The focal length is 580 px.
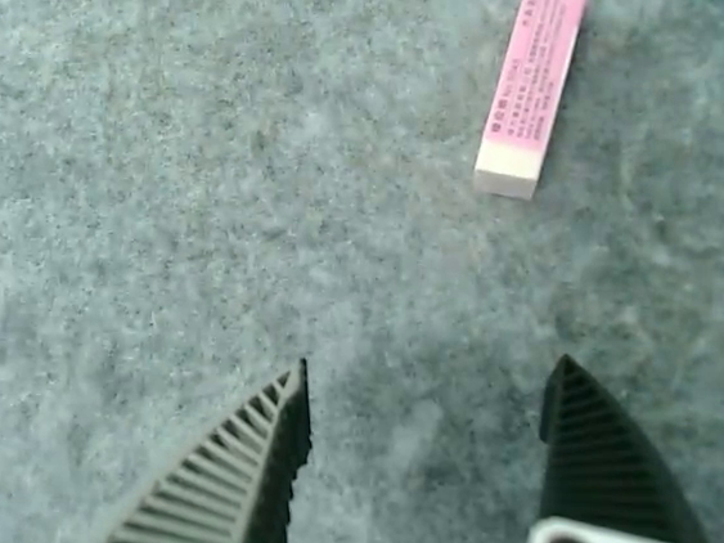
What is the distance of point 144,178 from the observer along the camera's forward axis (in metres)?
0.167

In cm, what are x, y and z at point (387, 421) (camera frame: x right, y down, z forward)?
(0.6, 3.7, 14.0)

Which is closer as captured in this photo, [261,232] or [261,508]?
[261,508]

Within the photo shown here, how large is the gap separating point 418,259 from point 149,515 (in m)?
0.087

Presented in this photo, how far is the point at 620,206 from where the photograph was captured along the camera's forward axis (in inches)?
5.52

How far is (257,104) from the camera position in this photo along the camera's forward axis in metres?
0.165

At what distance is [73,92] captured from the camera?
17.8 cm

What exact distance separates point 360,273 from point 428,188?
0.028 metres

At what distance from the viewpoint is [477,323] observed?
0.141 meters

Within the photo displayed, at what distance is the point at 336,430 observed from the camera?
0.142 meters

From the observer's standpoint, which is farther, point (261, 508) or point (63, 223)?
point (63, 223)

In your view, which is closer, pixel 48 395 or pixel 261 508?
pixel 261 508

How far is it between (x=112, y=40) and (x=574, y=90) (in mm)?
136

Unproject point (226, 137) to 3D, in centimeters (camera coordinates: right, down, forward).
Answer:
(-3.8, -3.8, 16.5)

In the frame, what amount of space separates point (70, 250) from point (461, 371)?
115mm

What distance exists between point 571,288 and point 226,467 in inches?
3.53

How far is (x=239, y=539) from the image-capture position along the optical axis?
0.256ft

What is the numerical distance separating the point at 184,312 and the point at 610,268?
0.109 metres

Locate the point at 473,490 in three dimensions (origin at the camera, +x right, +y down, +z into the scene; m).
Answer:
(0.026, 0.051, 0.134)

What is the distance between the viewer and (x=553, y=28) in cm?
13.8

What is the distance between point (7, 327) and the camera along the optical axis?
0.165m
